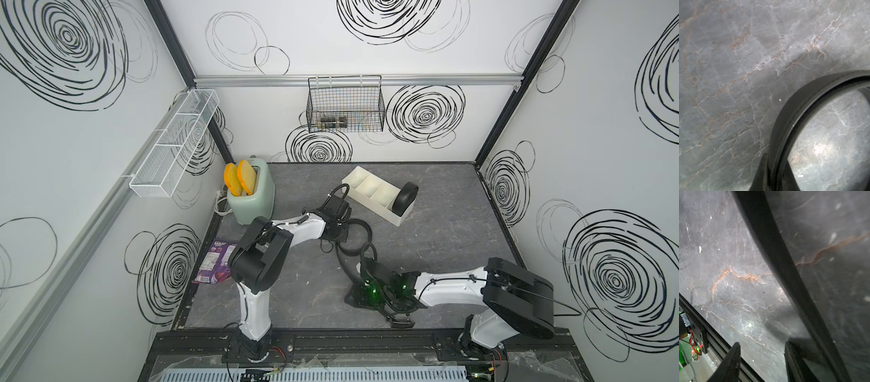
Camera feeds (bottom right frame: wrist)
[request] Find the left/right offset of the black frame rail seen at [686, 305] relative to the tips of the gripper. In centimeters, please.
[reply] left: 18.6 centimeters
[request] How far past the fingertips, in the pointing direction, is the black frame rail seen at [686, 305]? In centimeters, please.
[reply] 14.5 centimeters
